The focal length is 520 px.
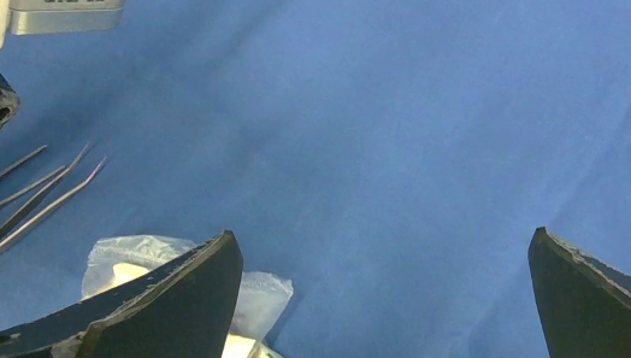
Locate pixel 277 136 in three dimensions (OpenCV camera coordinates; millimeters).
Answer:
(-20, -24, 305)

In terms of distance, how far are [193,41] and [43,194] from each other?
0.374 ft

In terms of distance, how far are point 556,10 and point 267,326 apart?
0.286 m

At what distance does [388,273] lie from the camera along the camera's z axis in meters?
0.291

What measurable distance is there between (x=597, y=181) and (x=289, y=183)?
199 mm

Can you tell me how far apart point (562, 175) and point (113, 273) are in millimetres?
264

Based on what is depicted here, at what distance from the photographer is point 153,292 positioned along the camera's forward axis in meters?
0.103

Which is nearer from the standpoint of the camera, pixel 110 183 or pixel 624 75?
pixel 110 183

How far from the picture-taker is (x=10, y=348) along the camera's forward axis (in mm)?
76

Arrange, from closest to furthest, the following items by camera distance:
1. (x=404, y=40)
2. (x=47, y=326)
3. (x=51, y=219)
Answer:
(x=47, y=326)
(x=51, y=219)
(x=404, y=40)

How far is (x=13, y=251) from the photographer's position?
27.6 centimetres

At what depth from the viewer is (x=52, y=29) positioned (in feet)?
0.620

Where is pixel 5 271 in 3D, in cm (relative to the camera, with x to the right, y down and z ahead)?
(-14.9, 4.5, 27.4)

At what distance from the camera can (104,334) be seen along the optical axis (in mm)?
84

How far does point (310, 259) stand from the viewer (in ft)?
0.947

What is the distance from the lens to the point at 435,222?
0.987ft

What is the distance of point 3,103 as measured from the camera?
19.6 cm

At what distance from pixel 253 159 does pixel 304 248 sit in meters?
0.058

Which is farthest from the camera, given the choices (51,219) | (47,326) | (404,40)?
(404,40)

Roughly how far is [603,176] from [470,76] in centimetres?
11.1

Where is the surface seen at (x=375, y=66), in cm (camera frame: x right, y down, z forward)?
(3.8, -7.0, 32.3)

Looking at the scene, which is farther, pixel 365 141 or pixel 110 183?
pixel 365 141
